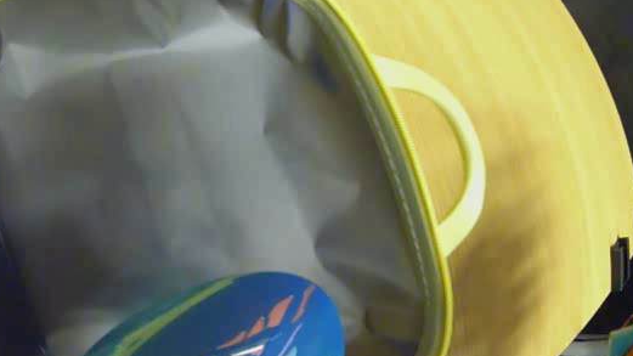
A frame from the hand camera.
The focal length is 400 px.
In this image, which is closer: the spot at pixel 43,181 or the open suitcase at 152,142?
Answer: The nearer one is the spot at pixel 43,181.
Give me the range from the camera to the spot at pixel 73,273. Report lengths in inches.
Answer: That's 6.5 inches.
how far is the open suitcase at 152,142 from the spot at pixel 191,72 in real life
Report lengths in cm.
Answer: They're about 5.6 centimeters apart.
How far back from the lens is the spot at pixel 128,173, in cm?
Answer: Depth: 19.0 centimeters.
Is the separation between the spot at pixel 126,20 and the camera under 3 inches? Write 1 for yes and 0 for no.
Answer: 0
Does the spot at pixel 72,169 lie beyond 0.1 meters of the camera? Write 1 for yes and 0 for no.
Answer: 1
